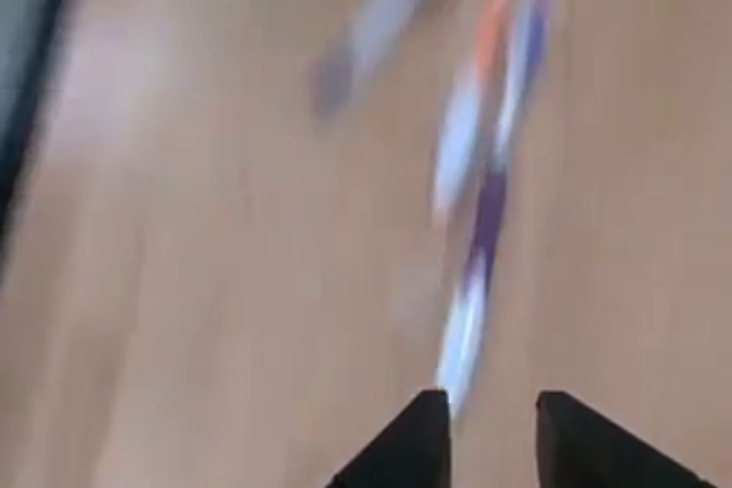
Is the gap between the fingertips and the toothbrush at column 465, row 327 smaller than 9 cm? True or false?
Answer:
False.
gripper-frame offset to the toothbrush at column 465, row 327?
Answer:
0.1 cm to the right; 5.0 cm down; 15.7 cm forward.
